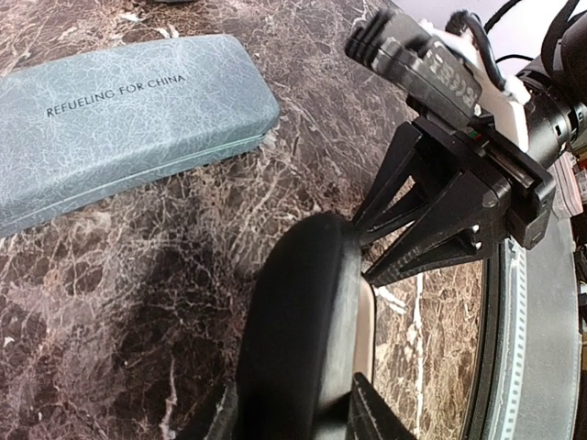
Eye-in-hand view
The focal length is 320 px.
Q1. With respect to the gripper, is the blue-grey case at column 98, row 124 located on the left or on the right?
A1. left

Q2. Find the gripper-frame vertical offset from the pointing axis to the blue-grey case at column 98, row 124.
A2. up by 3.1 in

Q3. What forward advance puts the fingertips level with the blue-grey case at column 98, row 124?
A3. approximately 2.1 in

